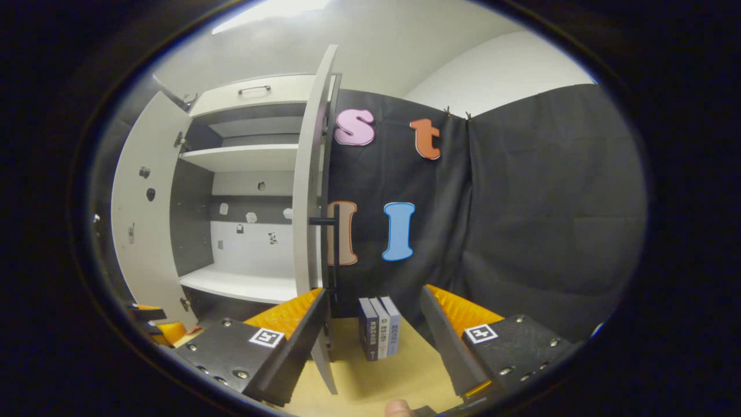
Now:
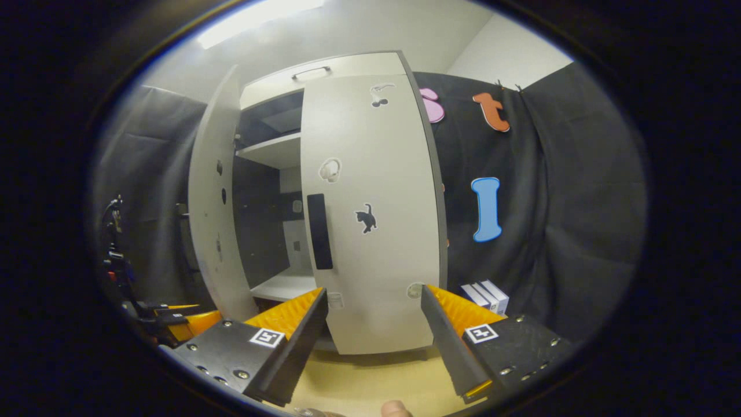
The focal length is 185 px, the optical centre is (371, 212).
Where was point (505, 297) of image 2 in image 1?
[397, 313]
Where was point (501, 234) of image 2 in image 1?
[412, 255]
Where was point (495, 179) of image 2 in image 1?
[411, 204]
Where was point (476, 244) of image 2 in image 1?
[385, 262]
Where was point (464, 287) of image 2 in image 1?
[361, 300]
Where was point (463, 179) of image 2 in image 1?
[376, 202]
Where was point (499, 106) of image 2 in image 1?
[436, 134]
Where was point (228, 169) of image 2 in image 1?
[166, 170]
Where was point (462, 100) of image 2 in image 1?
[398, 125]
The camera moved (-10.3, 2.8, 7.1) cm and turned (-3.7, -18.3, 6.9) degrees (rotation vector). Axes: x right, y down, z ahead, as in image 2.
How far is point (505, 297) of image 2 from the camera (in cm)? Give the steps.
Same point in image 1: (397, 313)
Lens distortion: too large to triangulate
Estimated depth ≈ 34.7 cm
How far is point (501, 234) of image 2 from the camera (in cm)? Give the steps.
Same point in image 1: (412, 255)
Lens distortion: too large to triangulate
Estimated depth ≈ 64.8 cm
